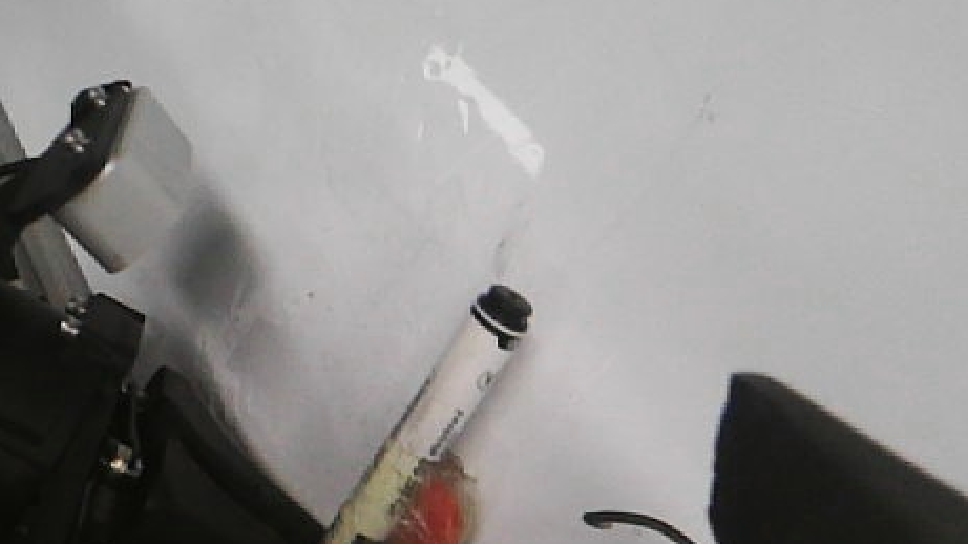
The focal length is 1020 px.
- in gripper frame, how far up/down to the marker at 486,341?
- The gripper should go 0.068 m down.
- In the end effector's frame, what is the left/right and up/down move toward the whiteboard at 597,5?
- I'd say 0.078 m right and 0.013 m up.
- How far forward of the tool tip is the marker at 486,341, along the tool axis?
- 0.148 m along the approach axis.
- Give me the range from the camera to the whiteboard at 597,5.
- Its depth is about 0.305 m.
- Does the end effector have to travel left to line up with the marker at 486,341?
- no
